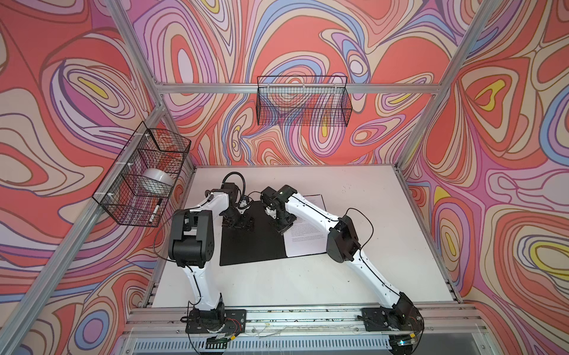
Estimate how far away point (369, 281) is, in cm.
65.4
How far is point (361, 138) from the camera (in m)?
1.154
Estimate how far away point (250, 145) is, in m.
1.178
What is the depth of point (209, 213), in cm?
53.9
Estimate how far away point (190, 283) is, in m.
0.579
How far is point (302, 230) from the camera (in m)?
0.974
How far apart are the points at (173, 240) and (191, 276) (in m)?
0.110
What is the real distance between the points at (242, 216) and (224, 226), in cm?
9.3
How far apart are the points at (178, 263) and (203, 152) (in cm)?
79.4
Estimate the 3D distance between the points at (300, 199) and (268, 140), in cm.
54.8
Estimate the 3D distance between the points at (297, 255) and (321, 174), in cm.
54.2
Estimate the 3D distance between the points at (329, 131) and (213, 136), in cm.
60.3
